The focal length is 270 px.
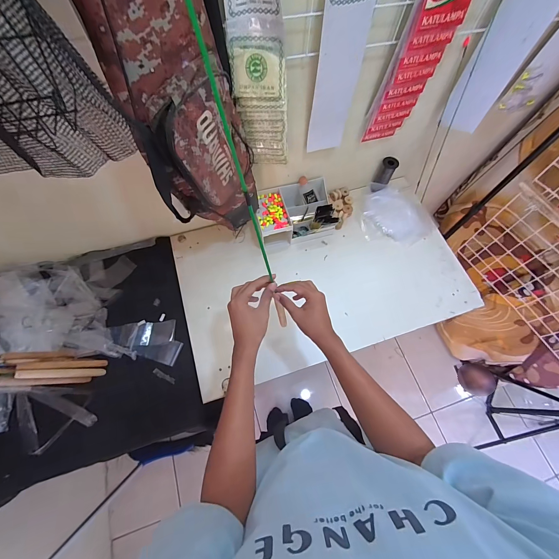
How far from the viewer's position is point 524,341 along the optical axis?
1049 mm

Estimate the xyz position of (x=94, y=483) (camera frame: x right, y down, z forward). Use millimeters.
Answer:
(-743, 818, 1092)

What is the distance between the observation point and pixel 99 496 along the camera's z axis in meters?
1.094

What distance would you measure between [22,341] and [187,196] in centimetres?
55.7

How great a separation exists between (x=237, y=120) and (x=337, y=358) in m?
0.451

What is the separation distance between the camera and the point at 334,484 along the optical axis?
11.55 inches

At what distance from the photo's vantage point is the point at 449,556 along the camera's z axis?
19.3 cm

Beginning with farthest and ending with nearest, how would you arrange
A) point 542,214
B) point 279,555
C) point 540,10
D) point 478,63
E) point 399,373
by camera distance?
point 399,373 > point 542,214 > point 478,63 > point 540,10 > point 279,555

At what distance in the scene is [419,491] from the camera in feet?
0.849

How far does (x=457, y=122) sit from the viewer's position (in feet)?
2.257

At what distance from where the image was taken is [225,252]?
32.52 inches

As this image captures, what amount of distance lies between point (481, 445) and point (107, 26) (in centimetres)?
172.3

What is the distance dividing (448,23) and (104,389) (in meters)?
1.041

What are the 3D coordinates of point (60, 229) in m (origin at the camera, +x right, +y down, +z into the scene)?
(-0.612, -0.141, 0.761)

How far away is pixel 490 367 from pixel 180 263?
1.418m

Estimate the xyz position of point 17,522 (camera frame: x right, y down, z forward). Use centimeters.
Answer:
(-72.4, 67.3, 75.2)

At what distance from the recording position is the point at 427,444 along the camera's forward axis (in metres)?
0.375

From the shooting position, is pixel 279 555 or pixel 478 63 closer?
pixel 279 555

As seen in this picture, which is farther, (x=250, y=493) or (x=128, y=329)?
(x=128, y=329)

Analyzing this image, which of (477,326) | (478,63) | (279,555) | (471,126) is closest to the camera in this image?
(279,555)

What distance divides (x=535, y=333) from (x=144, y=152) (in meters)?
1.319

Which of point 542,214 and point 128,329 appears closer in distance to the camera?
point 128,329

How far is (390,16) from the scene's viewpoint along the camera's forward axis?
1.648 ft
